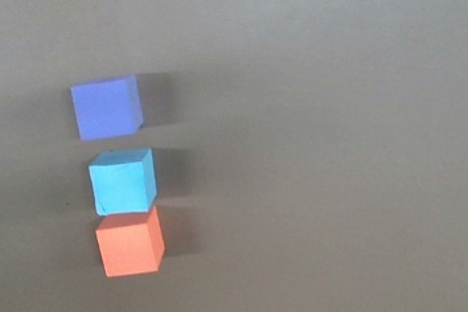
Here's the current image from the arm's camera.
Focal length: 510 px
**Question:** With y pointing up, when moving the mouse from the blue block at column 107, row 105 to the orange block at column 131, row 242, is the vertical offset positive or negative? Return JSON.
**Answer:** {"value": "negative"}

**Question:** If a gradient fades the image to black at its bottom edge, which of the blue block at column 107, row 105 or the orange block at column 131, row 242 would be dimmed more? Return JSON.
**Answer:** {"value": "the orange block"}

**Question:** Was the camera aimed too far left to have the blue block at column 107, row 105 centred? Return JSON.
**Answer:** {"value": "no"}

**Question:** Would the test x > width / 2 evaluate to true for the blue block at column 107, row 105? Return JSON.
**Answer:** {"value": "no"}

